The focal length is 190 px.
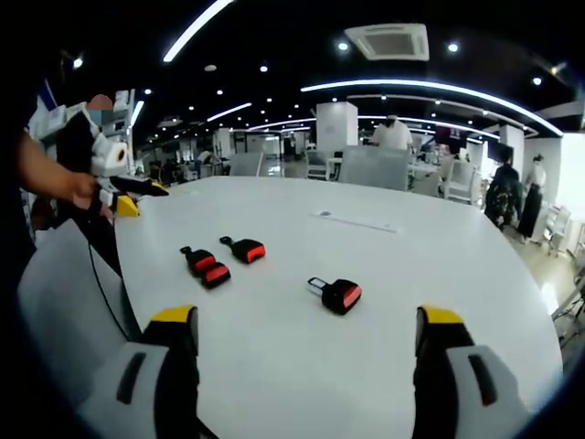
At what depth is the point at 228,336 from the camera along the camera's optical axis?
21.7cm

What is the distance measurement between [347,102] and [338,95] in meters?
0.353

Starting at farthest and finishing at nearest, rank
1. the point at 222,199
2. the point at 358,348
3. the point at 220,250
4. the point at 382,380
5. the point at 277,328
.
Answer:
the point at 222,199
the point at 220,250
the point at 277,328
the point at 358,348
the point at 382,380

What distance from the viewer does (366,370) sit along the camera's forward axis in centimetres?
16.6

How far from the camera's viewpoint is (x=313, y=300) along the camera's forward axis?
0.287 metres

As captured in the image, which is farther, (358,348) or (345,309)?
(345,309)

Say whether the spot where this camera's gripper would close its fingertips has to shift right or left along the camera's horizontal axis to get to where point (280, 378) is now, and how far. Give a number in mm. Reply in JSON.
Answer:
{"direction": "left", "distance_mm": 25}

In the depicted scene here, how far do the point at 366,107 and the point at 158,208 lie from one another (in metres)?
6.079

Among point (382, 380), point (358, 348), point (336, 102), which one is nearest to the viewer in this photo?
point (382, 380)

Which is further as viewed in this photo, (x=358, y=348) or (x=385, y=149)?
(x=385, y=149)

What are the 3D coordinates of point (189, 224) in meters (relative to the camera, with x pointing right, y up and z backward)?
(-0.375, 0.000, -0.588)

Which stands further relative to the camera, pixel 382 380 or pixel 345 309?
pixel 345 309

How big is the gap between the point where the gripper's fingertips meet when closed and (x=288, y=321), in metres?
0.143

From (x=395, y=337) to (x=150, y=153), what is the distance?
7599mm

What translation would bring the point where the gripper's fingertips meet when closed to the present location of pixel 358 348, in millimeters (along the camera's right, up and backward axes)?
(70, -94, -72)

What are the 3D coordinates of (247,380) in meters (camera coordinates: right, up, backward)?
(-0.058, -0.174, -0.157)

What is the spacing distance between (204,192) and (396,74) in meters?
4.317

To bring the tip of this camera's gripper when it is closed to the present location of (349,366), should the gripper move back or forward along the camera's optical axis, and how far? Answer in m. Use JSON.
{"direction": "forward", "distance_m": 0.050}

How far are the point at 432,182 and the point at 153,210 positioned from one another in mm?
3105

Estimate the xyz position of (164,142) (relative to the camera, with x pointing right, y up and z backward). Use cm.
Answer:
(-478.0, 291.3, -516.0)

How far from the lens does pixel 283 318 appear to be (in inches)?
9.94

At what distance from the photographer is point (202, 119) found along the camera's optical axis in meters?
5.183

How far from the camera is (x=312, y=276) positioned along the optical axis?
0.345 meters

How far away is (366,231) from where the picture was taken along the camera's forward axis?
0.520 metres

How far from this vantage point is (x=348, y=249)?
1.428 ft

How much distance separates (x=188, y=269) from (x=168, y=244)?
0.556 feet

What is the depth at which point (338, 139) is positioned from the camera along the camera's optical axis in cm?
481.1
